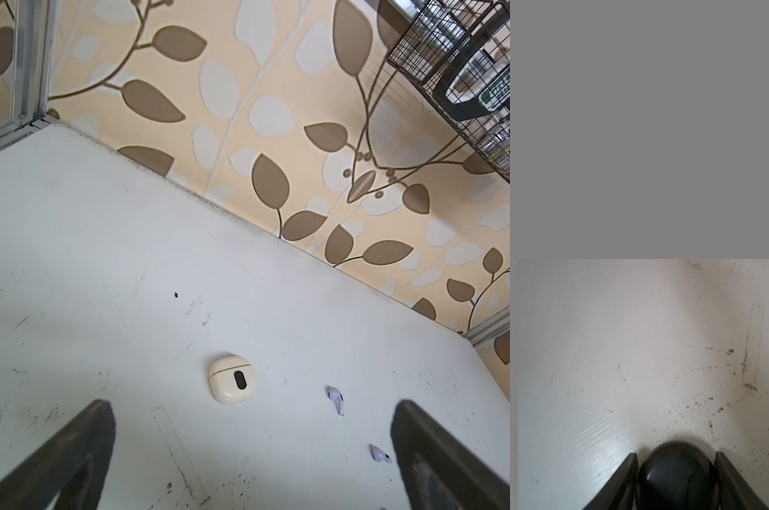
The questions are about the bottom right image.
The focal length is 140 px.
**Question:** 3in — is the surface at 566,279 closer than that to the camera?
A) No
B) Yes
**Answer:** A

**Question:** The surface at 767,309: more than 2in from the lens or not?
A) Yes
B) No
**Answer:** A

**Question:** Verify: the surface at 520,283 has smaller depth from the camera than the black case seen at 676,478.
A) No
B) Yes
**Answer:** A

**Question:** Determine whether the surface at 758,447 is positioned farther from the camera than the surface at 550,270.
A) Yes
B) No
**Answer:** B

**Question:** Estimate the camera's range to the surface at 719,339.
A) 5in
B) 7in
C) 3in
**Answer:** A

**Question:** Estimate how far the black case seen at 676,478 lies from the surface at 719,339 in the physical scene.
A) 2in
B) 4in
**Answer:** B

